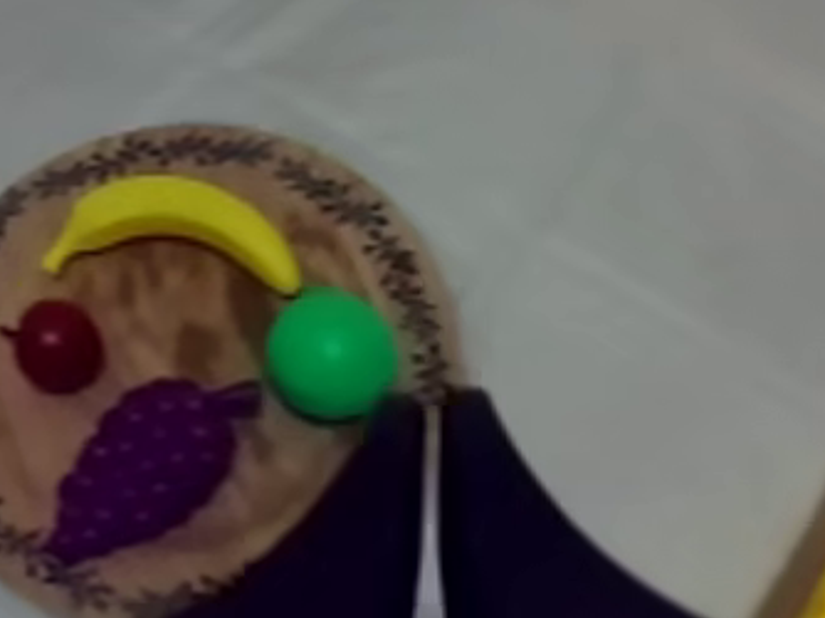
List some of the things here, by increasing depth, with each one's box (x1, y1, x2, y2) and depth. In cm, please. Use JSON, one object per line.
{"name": "purple toy grapes", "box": [44, 378, 262, 566], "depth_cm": 42.0}
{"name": "green ball", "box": [267, 287, 398, 420], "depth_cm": 44.5}
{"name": "red toy cherry", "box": [0, 299, 106, 396], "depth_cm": 44.9}
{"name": "yellow toy banana", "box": [42, 176, 301, 297], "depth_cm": 51.1}

